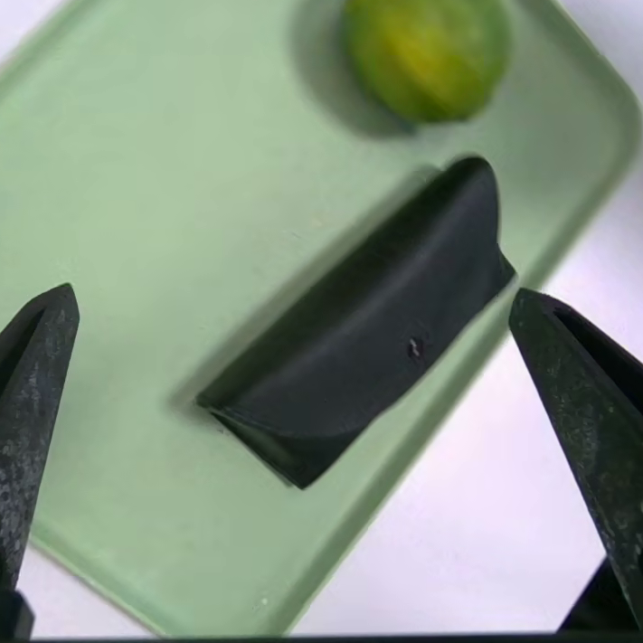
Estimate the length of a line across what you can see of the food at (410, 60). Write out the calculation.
Actual span ≈ 6.9 cm
Edges: (353, 60), (507, 60)
Apparent span = 507 - 353 = 154 px
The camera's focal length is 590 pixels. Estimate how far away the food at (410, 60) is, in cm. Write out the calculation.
Distance = focal length * actual span / apparent span = 590 * 6.9 / 154 = 26.4 cm
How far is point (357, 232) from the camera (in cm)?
30.2
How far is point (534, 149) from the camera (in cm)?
32.7
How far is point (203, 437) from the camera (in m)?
0.283
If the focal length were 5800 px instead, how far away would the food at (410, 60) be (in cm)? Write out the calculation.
Distance = focal length * actual span / apparent span = 5800 * 6.9 / 154 = 259.9 cm
